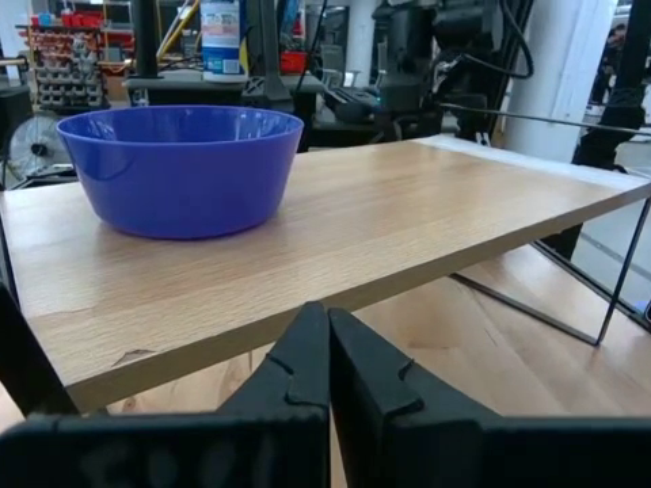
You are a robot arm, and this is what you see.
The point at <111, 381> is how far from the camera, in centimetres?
10.9
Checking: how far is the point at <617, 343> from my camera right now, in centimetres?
38.8
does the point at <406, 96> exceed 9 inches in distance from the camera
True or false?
True
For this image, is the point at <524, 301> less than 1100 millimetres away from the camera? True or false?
True
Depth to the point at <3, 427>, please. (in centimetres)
24.1
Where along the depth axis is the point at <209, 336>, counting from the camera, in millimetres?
123
